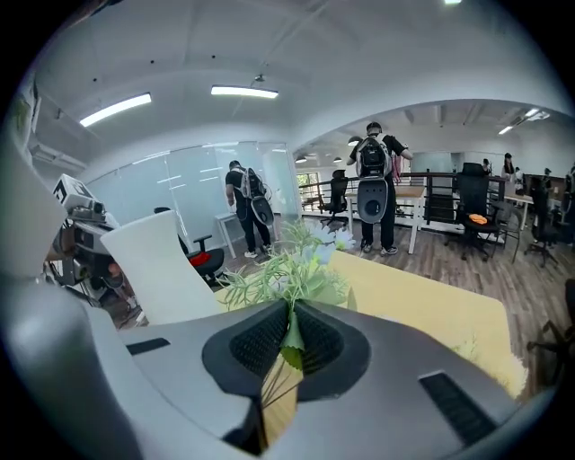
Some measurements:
Compared with the surface at (187, 242), is the surface at (287, 203) farther from the camera? (Y/N) -> Y
How do the surface at (323, 216) and the surface at (243, 241) compare, which is closer to the camera? -> The surface at (243, 241)
Which is farther out, the surface at (167, 205) or the surface at (252, 142)? -> The surface at (252, 142)
Q: distance between the surface at (243, 241) and the surface at (167, 205)? Round it. -> 2.0 m
Please tell me the depth of the surface at (211, 139) as seen from the camera. Round it. -> 2.7 m
How far off is the surface at (187, 242) from the surface at (252, 142)? Round it. -> 3.1 m
